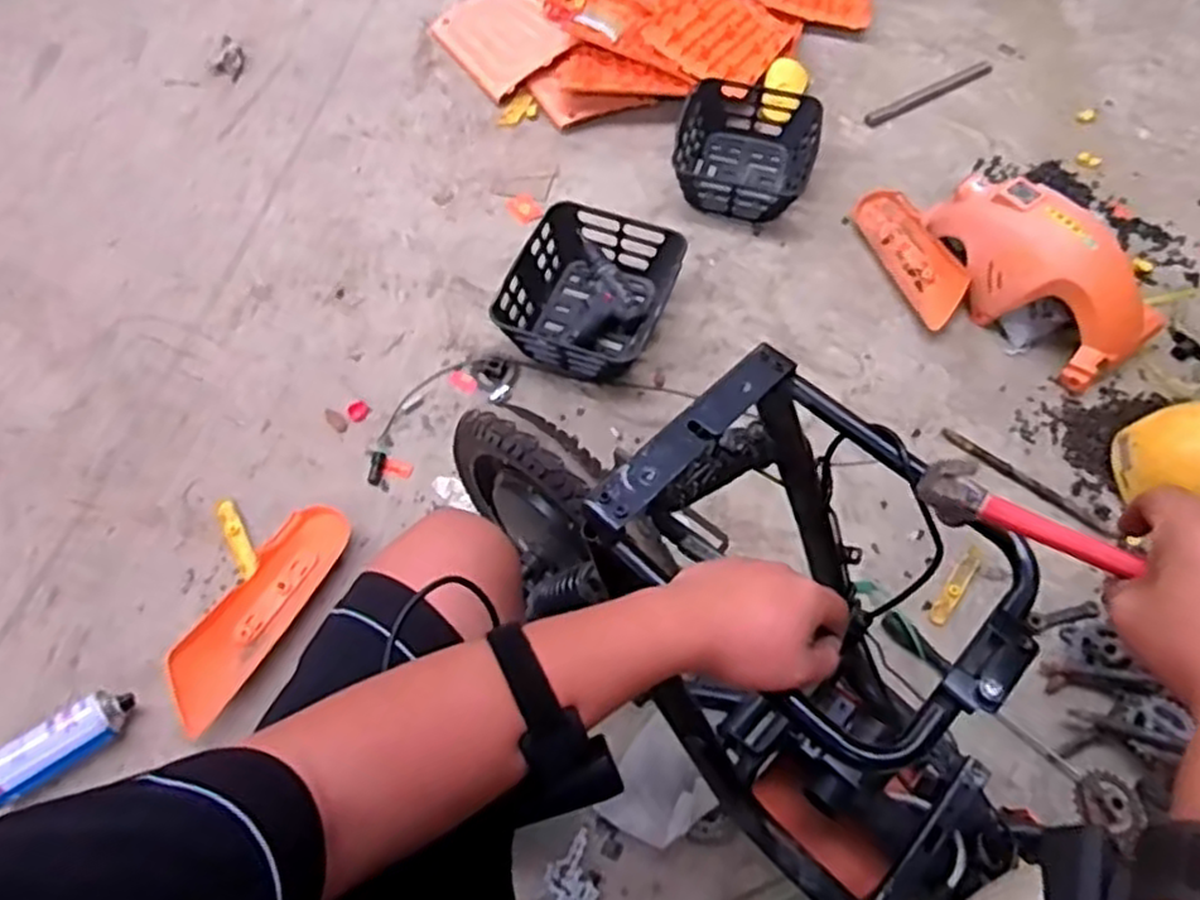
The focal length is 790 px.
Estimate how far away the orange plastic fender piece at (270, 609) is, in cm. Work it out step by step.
Opposite edges: (340, 511), (176, 714)
Real size ≈ 38.6 cm
Apparent size = √((340 - 176)² + (714 - 511)²) = 261 px
Distance from the camera = focal length · real size / apparent size = 790 · 38.6 / 261 = 116.8 cm
